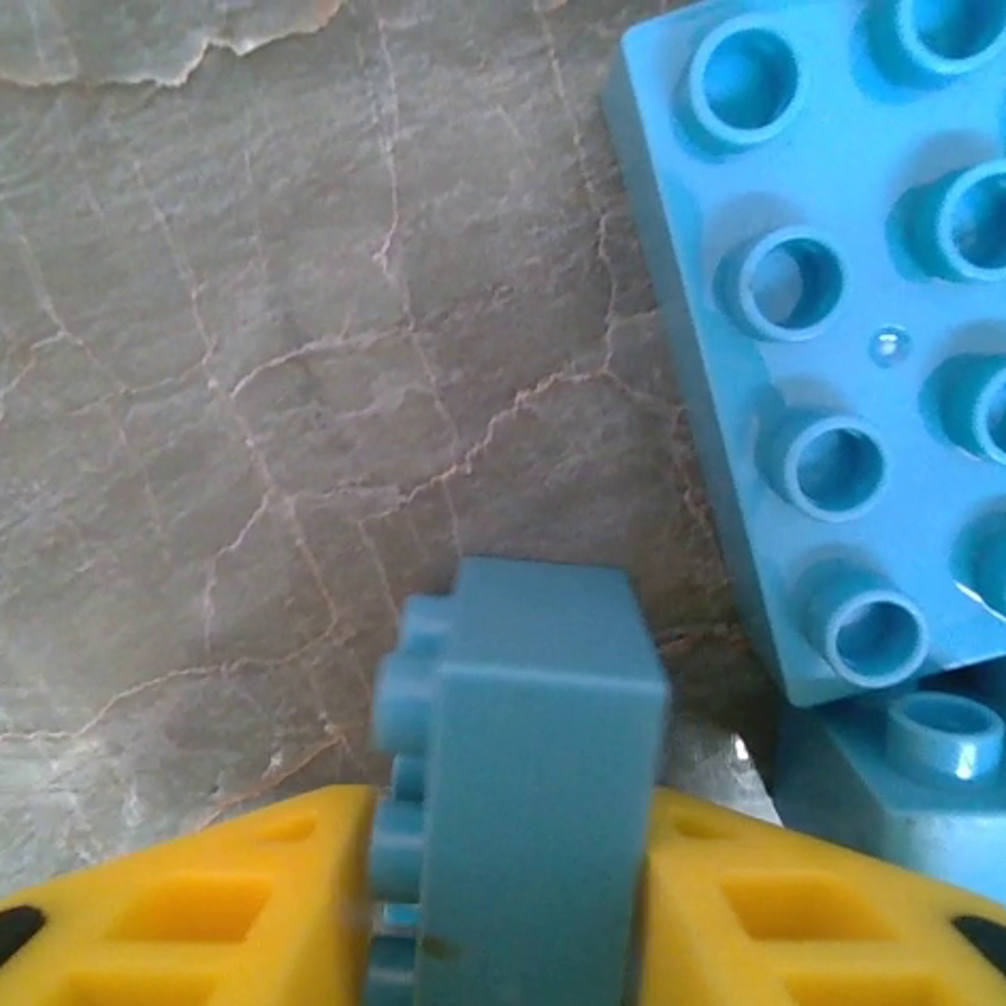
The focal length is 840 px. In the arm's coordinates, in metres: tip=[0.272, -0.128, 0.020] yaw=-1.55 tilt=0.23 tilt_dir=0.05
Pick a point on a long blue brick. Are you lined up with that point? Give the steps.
Long blue brick: at (866, 320)
Going straight down, the gripper lands at: (492, 823)
Offset right in the image ~ 0.034 m
Offset up in the image ~ 0.054 m
Image right, in the arm's axes = (cos(yaw), sin(yaw)) = (cos(-1.55), sin(-1.55)) = (0.021, -1.000)
Image up, in the arm's axes = (-sin(yaw), cos(yaw)) = (1.000, 0.021)
Move = offset right * image right + offset up * image up = 0.034 * (0.021, -1.000) + 0.054 * (1.000, 0.021) = (0.055, -0.033) m
Goal = tip + move = (0.272, -0.128) + (0.055, -0.033) = (0.327, -0.161) m
Distance to move = sqrt(0.055**2 + (-0.033)**2) = 0.064 m
Lined up (within 0.02 m)? 0.064 >= 0.02, so no
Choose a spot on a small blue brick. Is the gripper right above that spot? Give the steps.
Small blue brick: at (525, 770)
Going straight down, the gripper lands at: (492, 823)
Offset right in the image ~ 0.003 m
Offset up in the image ~ 0.018 m
Image right, in the arm's axes = (cos(yaw), sin(yaw)) = (cos(-1.55), sin(-1.55)) = (0.021, -1.000)
Image up, in the arm's axes = (-sin(yaw), cos(yaw)) = (1.000, 0.021)
Move = offset right * image right + offset up * image up = 0.003 * (0.021, -1.000) + 0.018 * (1.000, 0.021) = (0.018, -0.003) m
Goal = tip + move = (0.272, -0.128) + (0.018, -0.003) = (0.290, -0.131) m
Distance to move = sqrt(0.018**2 + (-0.003)**2) = 0.018 m
Lined up (within 0.02 m)? 0.018 < 0.02, so yes
